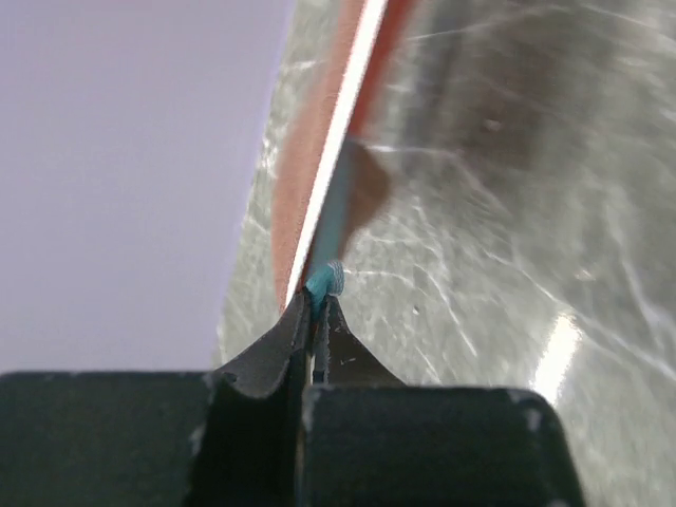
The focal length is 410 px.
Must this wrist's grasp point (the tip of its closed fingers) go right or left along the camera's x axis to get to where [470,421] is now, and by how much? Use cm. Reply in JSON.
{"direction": "right", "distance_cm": 1.6}

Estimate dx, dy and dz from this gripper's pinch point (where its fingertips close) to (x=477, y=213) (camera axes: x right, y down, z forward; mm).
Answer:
(128, -54, 208)

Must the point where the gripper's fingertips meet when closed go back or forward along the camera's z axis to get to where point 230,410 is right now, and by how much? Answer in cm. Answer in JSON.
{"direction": "back", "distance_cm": 10.8}

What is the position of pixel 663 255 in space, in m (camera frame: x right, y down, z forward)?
(0.222, -0.001, 0.277)

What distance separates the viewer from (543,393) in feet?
1.053

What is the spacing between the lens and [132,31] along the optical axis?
1.262 feet

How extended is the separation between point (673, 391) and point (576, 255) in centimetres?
10.7

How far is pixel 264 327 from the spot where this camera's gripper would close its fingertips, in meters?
0.383

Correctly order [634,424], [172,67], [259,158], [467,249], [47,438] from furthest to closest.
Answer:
[259,158] → [172,67] → [467,249] → [634,424] → [47,438]

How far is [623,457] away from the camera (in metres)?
0.288

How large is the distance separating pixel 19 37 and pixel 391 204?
34.1cm

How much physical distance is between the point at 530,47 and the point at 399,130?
130 mm

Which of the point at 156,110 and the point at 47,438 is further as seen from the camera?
the point at 156,110

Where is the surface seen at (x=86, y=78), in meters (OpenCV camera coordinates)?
(-0.226, -0.160, 0.369)

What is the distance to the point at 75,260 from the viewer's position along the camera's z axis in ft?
1.341

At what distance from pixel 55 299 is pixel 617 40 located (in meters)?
0.534

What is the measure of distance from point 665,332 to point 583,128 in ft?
0.510

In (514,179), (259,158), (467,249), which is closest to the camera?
(514,179)

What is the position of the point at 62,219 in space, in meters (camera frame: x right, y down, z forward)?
(-0.260, -0.035, 0.389)

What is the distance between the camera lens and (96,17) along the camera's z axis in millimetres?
360

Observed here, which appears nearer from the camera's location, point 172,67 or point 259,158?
point 172,67

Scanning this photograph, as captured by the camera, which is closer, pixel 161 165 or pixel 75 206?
pixel 75 206

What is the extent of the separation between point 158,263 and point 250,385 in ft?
1.477

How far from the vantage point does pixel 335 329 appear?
4.27 inches

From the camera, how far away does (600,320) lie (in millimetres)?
299

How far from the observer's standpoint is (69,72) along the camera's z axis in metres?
0.358

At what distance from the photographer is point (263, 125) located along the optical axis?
1.727ft
